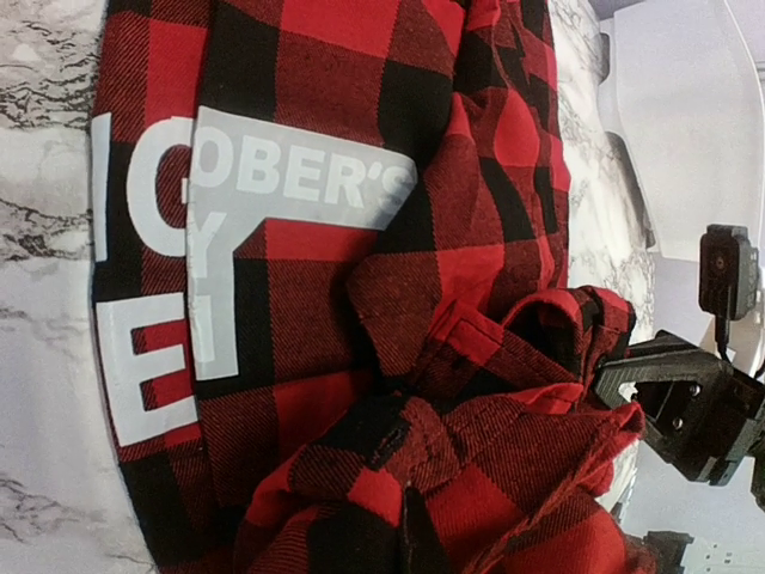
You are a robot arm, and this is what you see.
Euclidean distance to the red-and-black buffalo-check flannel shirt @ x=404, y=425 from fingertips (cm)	2.3
